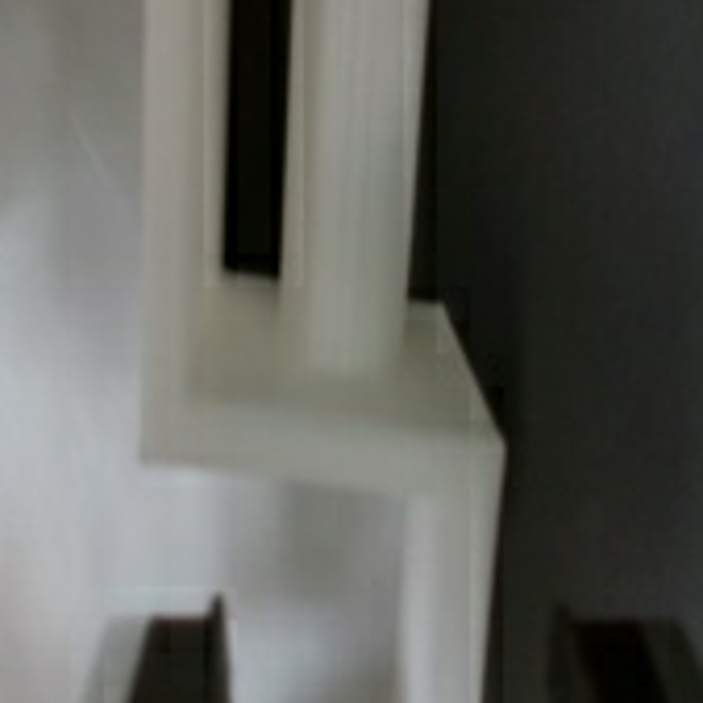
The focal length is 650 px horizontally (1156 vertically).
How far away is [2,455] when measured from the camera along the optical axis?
0.089m

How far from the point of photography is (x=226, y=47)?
82 millimetres

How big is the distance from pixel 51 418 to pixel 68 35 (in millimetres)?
29

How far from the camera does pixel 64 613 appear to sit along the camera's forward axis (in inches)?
3.69

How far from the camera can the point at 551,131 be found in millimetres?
88

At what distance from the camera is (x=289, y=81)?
0.084 meters

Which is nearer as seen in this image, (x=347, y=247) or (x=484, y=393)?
(x=347, y=247)

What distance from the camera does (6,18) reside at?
0.263 feet

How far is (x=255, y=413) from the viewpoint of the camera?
61 mm

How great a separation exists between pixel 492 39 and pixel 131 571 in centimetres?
6.5

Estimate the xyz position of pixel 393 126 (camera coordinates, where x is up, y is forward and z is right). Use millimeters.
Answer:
(13, 69, 4)

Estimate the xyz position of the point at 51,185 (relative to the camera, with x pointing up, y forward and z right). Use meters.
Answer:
(0.012, 0.084, -0.038)

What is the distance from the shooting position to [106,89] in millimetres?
82

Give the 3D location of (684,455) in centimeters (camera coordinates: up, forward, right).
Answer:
(-0.9, 9.8, 4.9)

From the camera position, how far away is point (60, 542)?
0.301 ft

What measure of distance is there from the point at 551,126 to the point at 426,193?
1.7 cm

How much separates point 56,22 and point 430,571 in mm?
59

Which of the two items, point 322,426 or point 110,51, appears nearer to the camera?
point 322,426

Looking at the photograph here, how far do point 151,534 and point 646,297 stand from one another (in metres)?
0.072

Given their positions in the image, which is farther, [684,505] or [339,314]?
[684,505]
